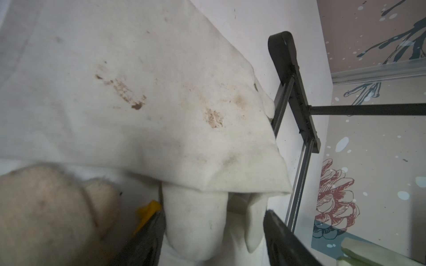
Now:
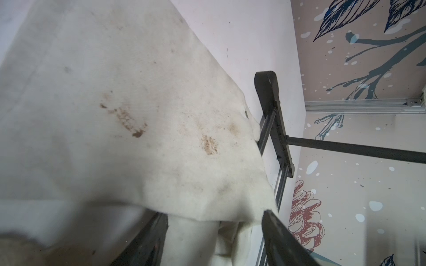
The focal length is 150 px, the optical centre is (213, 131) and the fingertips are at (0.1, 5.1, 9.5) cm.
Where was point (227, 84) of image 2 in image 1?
[231, 55]
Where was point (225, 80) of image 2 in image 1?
[229, 51]
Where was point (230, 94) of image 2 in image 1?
[236, 66]
